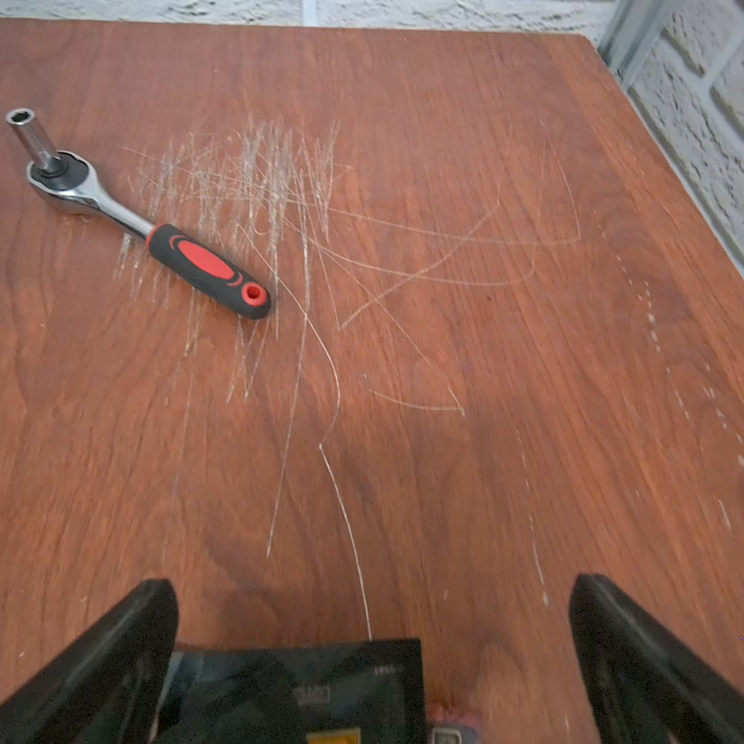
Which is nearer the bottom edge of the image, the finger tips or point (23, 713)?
point (23, 713)

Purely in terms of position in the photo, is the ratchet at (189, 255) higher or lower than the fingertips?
higher

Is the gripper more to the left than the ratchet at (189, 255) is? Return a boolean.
false

